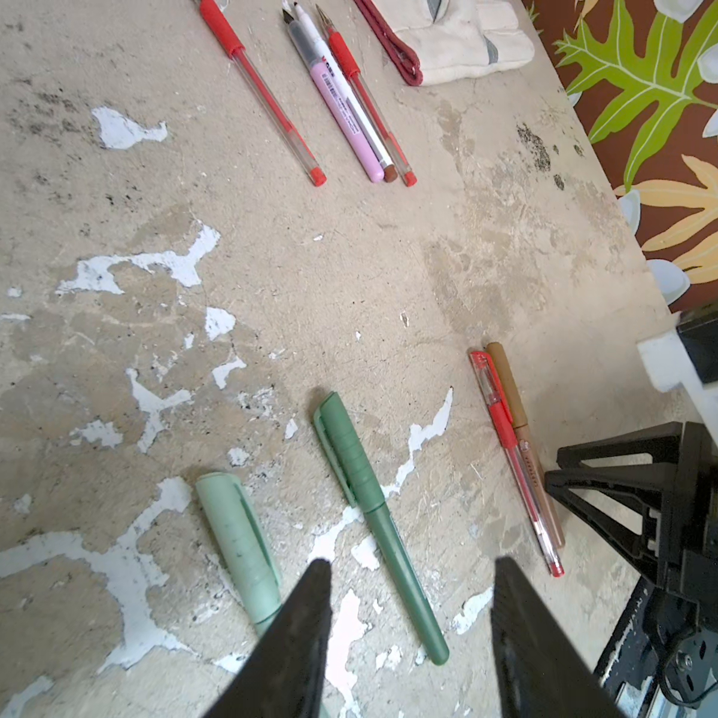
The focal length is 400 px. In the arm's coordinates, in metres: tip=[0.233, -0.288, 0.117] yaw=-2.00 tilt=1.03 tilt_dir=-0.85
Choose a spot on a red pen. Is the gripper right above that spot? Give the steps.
Red pen: pixel (481, 360)
Where the gripper would land: (277, 574)
Gap right in the image ≈ 0.125 m
Gap up in the image ≈ 0.120 m
Image right, in the arm's axes = (cos(yaw), sin(yaw)) = (cos(-2.00), sin(-2.00)) = (-0.416, -0.909)
Image up, in the arm's axes = (-sin(yaw), cos(yaw)) = (0.909, -0.416)
Move = gap right · image right + gap up · image up = 0.125 · (-0.416, -0.909) + 0.120 · (0.909, -0.416) = (0.057, -0.164) m
Target = tip + move = (0.233, -0.288) + (0.057, -0.164) = (0.290, -0.452) m
Length of the move = √(0.057² + (-0.164)²) = 0.174 m
Lined up (within 0.02 m)? 0.174 ≥ 0.02, so no
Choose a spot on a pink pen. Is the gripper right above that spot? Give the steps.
Pink pen: pixel (313, 58)
Where the gripper would land: (277, 574)
Gap right in the image ≈ -0.018 m (measured in the arm's xy plane; from this camera angle, the point appears right of the landing spot)
Gap up in the image ≈ 0.289 m
Image right, in the arm's axes = (cos(yaw), sin(yaw)) = (cos(-2.00), sin(-2.00)) = (-0.416, -0.909)
Image up, in the arm's axes = (-sin(yaw), cos(yaw)) = (0.909, -0.416)
Move = gap right · image right + gap up · image up = -0.018 · (-0.416, -0.909) + 0.289 · (0.909, -0.416) = (0.270, -0.104) m
Target = tip + move = (0.233, -0.288) + (0.270, -0.104) = (0.503, -0.392) m
Length of the move = √(0.270² + (-0.104)²) = 0.289 m
Lined up (within 0.02 m)? 0.289 ≥ 0.02, so no
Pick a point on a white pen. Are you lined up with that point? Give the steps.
White pen: pixel (349, 98)
Where the gripper would land: (277, 574)
Gap right in the image ≈ 0.010 m
Gap up in the image ≈ 0.272 m
Image right, in the arm's axes = (cos(yaw), sin(yaw)) = (cos(-2.00), sin(-2.00)) = (-0.416, -0.909)
Image up, in the arm's axes = (-sin(yaw), cos(yaw)) = (0.909, -0.416)
Move = gap right · image right + gap up · image up = 0.010 · (-0.416, -0.909) + 0.272 · (0.909, -0.416) = (0.243, -0.122) m
Target = tip + move = (0.233, -0.288) + (0.243, -0.122) = (0.476, -0.410) m
Length of the move = √(0.243² + (-0.122)²) = 0.272 m
Lined up (within 0.02 m)? 0.272 ≥ 0.02, so no
